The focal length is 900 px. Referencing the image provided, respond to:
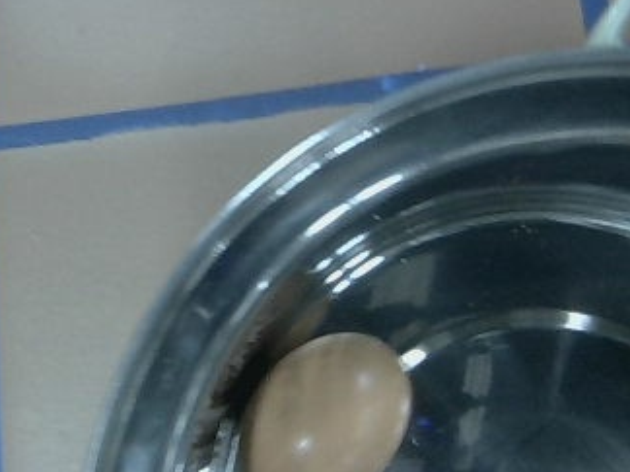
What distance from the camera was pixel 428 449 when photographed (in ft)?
1.061

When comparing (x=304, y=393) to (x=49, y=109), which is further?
(x=49, y=109)

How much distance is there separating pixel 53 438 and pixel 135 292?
6.8cm

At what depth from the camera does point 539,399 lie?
325 millimetres

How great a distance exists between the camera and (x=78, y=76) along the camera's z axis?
0.385 m

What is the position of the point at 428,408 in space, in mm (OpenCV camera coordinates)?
(39, 60, 324)

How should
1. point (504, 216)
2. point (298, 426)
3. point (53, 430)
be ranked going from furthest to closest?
1. point (53, 430)
2. point (504, 216)
3. point (298, 426)

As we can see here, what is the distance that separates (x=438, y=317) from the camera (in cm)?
31.9

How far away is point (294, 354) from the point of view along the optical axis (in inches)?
11.22

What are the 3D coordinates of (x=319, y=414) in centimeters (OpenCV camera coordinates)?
(0.1, 5.3, 27.3)

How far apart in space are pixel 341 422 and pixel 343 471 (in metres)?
0.015

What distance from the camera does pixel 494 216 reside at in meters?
0.298

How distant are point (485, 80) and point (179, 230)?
0.556 feet

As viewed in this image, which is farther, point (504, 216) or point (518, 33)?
point (518, 33)

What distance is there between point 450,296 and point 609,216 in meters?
0.057

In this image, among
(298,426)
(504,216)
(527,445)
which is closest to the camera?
(298,426)

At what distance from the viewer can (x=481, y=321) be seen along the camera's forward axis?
1.061 ft

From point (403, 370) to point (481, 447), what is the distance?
48mm

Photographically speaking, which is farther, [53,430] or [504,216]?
[53,430]

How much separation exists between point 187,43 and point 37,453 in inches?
7.23

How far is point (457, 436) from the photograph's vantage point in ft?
1.065

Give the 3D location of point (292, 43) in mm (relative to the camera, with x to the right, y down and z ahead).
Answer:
(-9, -82, 382)

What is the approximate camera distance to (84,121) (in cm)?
38.2
